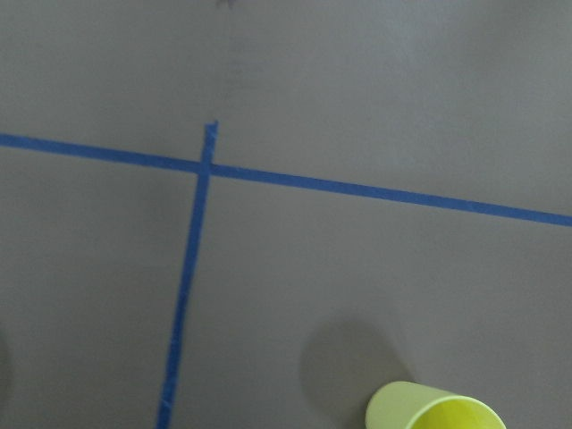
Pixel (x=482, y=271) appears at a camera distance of 36.0 cm.
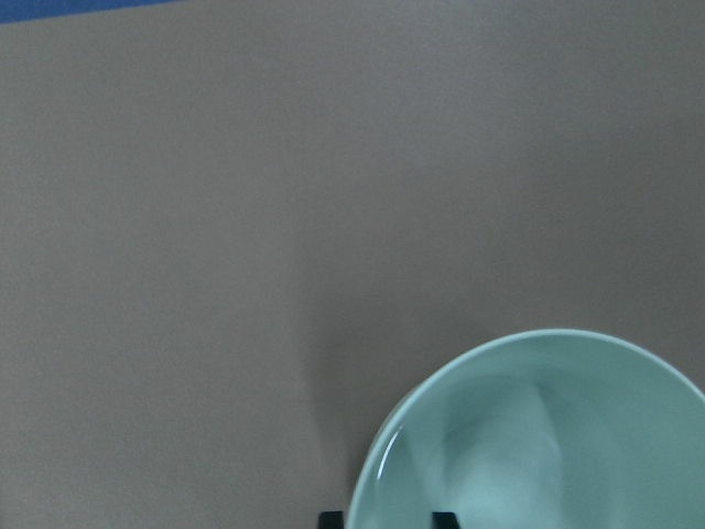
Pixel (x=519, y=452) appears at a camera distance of 17.7 cm.
